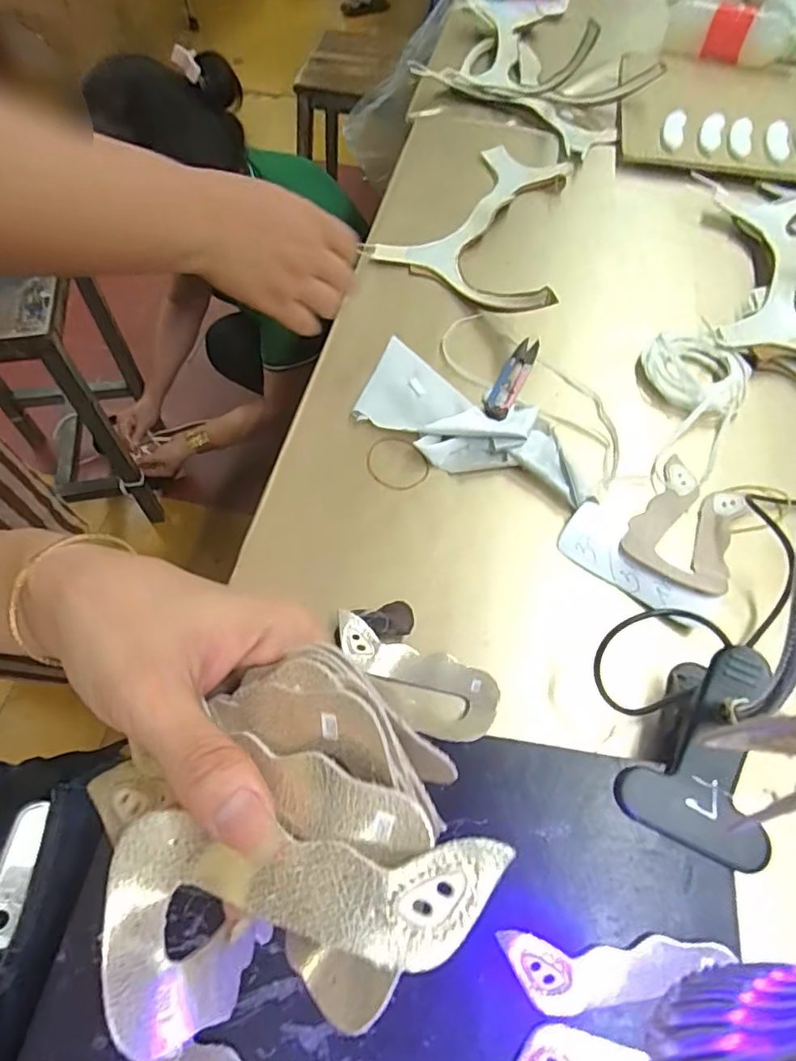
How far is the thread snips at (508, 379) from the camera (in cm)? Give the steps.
Endpoints: (536, 340), (492, 419)
Actual size ≈ 7.4 cm
Apparent size = √((536 - 492)² + (419 - 340)²) = 90 px
Focal length ≈ 570 px
Depth = focal length · actual size / apparent size = 570 · 7.4 / 90 = 46.9 cm
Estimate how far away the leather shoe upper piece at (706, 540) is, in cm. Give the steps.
Endpoints: (628, 523), (727, 583)
Actual size ≈ 8.1 cm
Apparent size = √((727 - 628)² + (583 - 523)²) = 116 px
Depth = focal length · actual size / apparent size = 570 · 8.1 / 116 = 39.8 cm
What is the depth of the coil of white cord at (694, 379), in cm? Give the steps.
Endpoints: (638, 369), (752, 370)
Actual size ≈ 9.4 cm
Apparent size = √((752 - 638)² + (370 - 369)²) = 114 px
Depth = focal length · actual size / apparent size = 570 · 9.4 / 114 = 47.0 cm
